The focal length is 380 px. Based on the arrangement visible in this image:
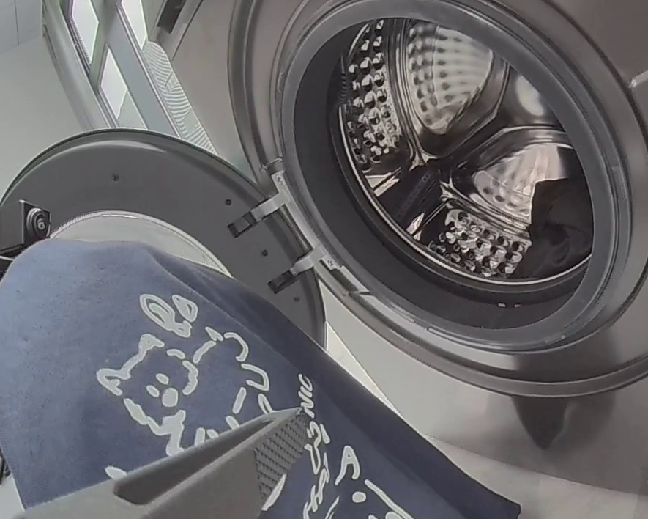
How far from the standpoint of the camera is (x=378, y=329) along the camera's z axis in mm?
490

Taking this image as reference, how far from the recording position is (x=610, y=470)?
34.2 cm

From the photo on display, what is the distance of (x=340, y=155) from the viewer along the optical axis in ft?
1.32

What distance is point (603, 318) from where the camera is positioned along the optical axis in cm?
22.8

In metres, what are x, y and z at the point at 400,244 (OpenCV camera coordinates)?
(0.090, -0.018, 0.454)

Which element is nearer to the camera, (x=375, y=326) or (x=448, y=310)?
(x=448, y=310)

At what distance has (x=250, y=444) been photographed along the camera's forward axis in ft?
0.29

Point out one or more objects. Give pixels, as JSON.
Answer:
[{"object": "blue garment", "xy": [187, 415]}]

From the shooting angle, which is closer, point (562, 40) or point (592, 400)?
point (562, 40)

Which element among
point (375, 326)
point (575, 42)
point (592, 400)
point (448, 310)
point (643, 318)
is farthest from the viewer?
point (375, 326)

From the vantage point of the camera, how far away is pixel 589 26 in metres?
0.13

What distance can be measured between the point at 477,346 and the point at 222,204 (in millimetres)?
311

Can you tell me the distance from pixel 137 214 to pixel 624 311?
47.9 cm

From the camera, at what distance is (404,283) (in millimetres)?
429

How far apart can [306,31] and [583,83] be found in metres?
0.22

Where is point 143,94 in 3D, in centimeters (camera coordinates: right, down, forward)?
(-128.8, -105.9, 251.6)

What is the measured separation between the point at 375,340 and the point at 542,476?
13.01 inches

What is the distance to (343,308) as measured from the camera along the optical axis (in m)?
0.53
